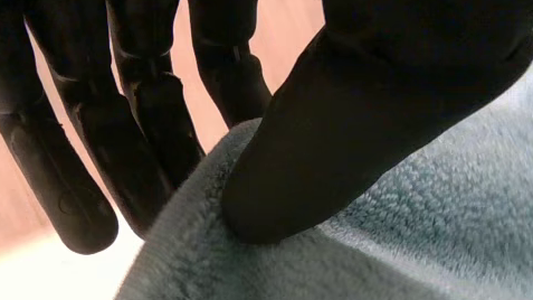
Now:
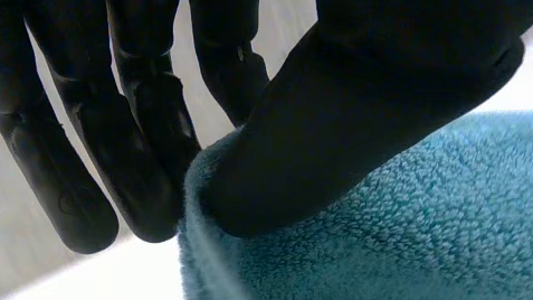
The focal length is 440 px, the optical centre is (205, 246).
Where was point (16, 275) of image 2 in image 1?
out of view
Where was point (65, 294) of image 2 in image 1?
out of view
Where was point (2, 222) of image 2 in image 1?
out of view
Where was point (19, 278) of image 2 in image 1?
out of view
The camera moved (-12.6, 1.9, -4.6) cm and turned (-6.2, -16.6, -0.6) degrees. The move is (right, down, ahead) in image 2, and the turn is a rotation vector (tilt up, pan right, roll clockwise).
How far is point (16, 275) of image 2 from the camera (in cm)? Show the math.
Same point in image 1: out of view, so can't triangulate
Depth by eye ~ 67.0 cm
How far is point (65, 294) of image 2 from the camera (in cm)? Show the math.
Same point in image 1: out of view, so can't triangulate
Depth by eye ~ 59.4 cm
